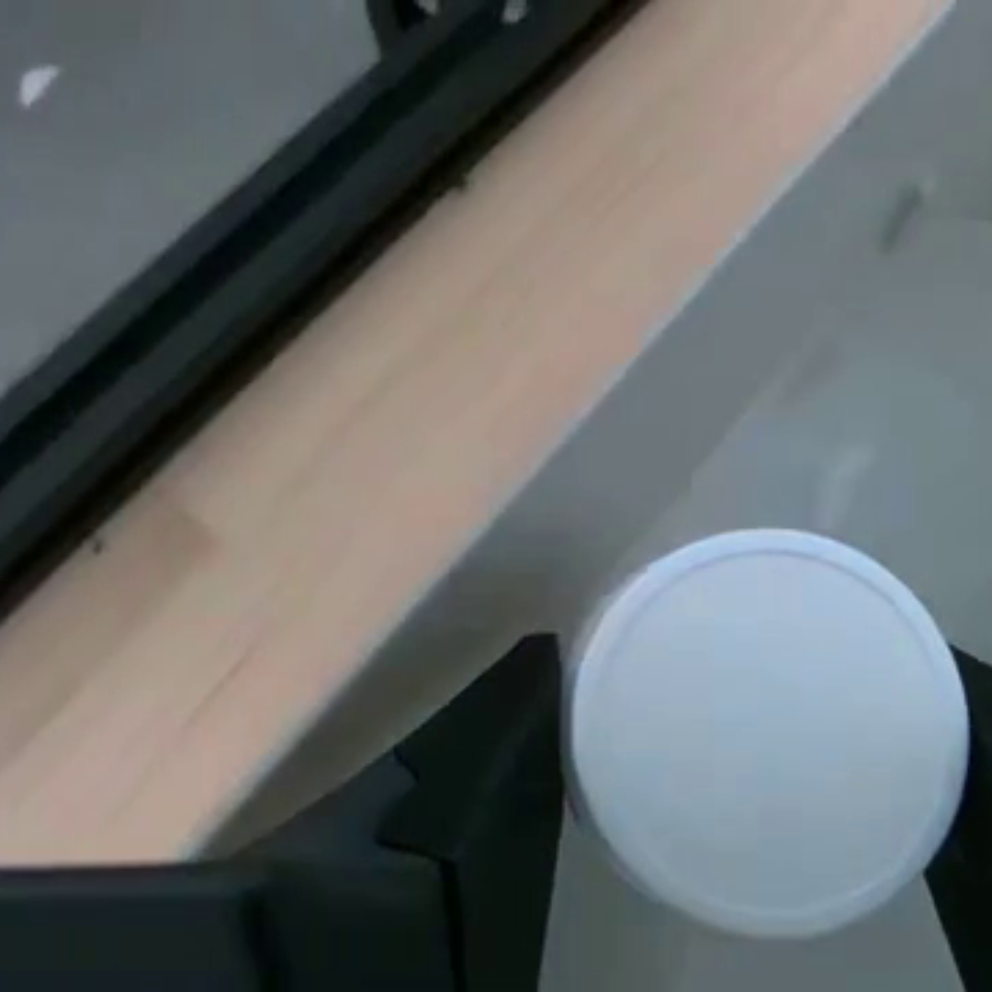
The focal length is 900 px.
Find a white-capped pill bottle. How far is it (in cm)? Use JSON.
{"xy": [770, 728], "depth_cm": 7.7}
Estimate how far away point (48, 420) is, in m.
0.159
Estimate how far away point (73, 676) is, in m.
0.163
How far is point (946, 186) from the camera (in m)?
0.175
